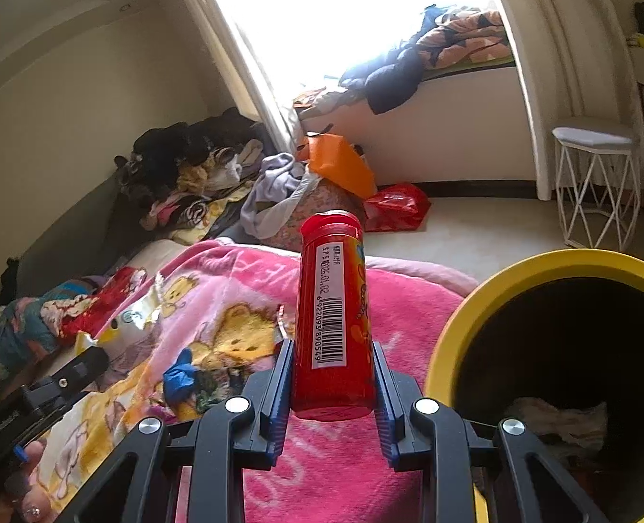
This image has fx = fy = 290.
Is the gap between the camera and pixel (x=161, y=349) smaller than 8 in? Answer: no
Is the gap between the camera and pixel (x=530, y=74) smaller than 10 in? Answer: no
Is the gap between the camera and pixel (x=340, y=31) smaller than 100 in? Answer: yes
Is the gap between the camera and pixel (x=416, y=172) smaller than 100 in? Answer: yes
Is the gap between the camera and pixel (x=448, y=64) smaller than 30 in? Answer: no
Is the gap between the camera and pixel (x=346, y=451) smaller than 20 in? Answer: yes
